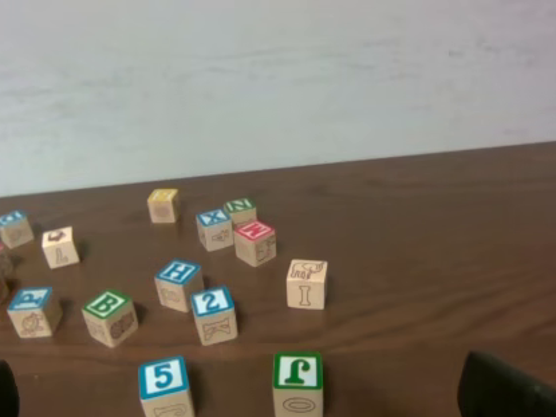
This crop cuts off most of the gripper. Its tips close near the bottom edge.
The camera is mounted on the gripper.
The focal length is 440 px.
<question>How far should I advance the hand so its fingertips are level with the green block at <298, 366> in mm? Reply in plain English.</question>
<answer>Around 144 millimetres forward.</answer>
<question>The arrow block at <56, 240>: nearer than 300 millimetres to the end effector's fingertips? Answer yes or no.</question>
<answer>no</answer>
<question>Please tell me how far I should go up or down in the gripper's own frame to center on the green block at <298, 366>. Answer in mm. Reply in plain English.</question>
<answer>Move the gripper 115 millimetres down.</answer>
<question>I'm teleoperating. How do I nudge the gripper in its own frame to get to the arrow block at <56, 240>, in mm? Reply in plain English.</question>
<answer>Move 180 millimetres left, 115 millimetres down and 331 millimetres forward.</answer>
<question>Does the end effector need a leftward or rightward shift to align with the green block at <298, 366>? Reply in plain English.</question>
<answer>Going by the photo, right.</answer>
